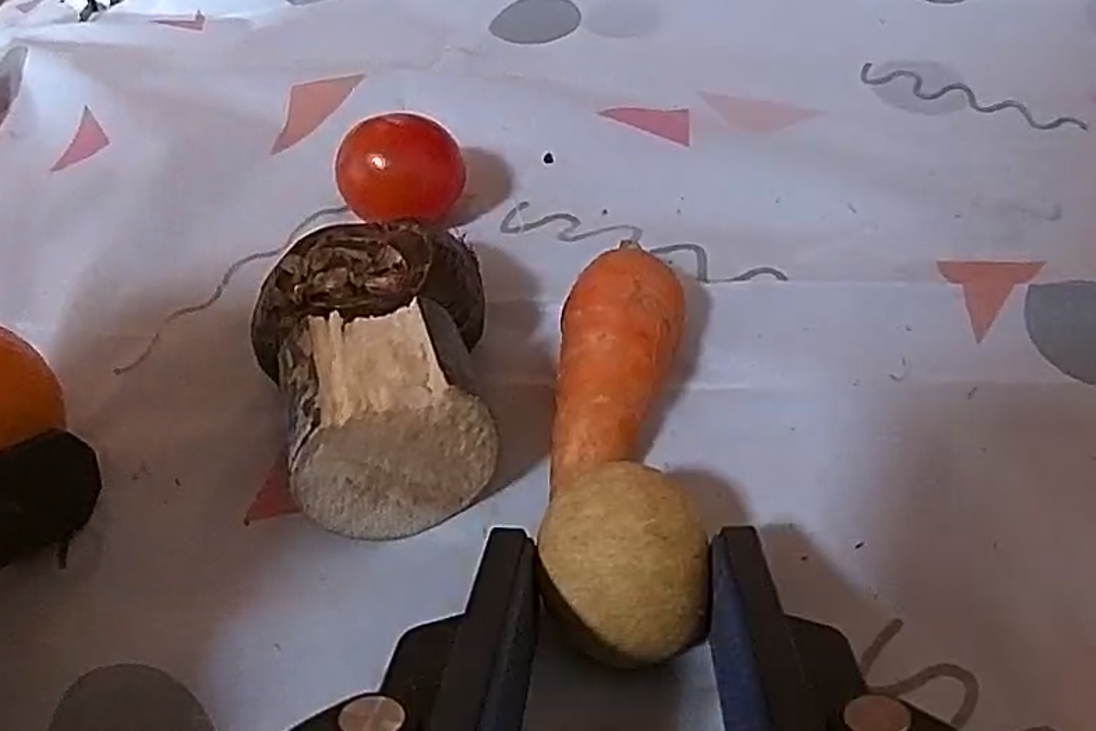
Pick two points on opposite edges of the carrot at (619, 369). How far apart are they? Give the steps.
Physical size ≈ 1.9 cm
Opposite edges: (556, 364), (673, 374)
Size in pixels = √((673 − 556)² + (374 − 364)²) = 117 px
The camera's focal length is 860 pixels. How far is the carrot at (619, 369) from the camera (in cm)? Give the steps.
Depth = focal length × physical size ÷ size in pixels = 860 × 1.9 ÷ 117 = 14.0 cm
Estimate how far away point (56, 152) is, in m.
0.23
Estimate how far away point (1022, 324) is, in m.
0.16
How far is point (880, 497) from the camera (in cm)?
13.1
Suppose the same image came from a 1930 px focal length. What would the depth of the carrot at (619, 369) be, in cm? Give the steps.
Depth = focal length × physical size ÷ size in pixels = 1930 × 1.9 ÷ 117 = 31.3 cm
